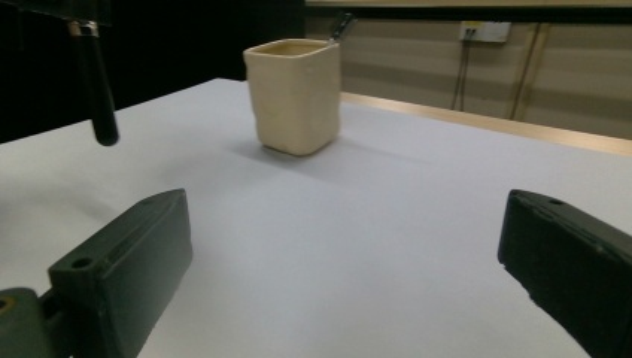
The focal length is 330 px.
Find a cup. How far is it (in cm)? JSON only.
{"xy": [292, 66], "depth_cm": 29.9}
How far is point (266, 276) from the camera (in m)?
0.218
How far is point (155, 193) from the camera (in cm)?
31.4
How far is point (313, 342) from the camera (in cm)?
17.7
